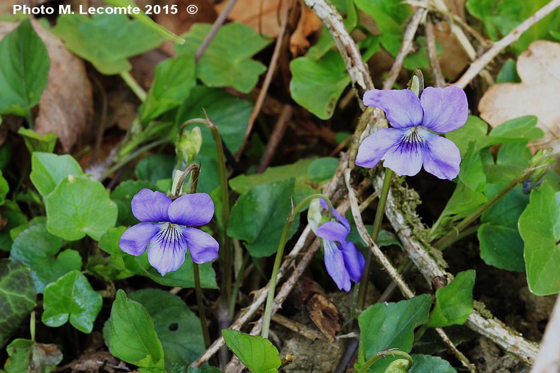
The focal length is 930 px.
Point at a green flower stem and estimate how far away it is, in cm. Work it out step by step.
Location: (224, 201)
Endpoints: (205, 113), (231, 314)
Apparent size = √((231 − 205)² + (314 − 113)²) = 203 px
Real size ≈ 3.9 cm
Depth = focal length × real size ÷ apparent size = 930 × 3.9 ÷ 203 = 17.9 cm
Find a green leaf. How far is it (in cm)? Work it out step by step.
Location: (106, 39)
Endpoints: (52, 30), (159, 44)
Apparent size = √((159 − 52)² + (44 − 30)²) = 108 px
Real size ≈ 2.7 cm
Depth = focal length × real size ÷ apparent size = 930 × 2.7 ÷ 108 = 23.2 cm
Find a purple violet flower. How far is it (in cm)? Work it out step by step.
Location: (415, 131)
Endpoints: (356, 157), (466, 111)
Apparent size = √((466 − 356)² + (157 − 111)²) = 119 px
Real size ≈ 1.9 cm
Depth = focal length × real size ÷ apparent size = 930 × 1.9 ÷ 119 = 14.8 cm
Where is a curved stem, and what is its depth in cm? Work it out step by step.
Location: (280, 255)
Endpoints: (261, 334), (310, 195)
Apparent size = √((310 − 261)² + (334 − 195)²) = 147 px
Real size ≈ 2.6 cm
Depth = focal length × real size ÷ apparent size = 930 × 2.6 ÷ 147 = 16.4 cm
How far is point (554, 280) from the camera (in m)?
0.160
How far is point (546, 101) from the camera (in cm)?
19.6
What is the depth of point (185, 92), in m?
0.210
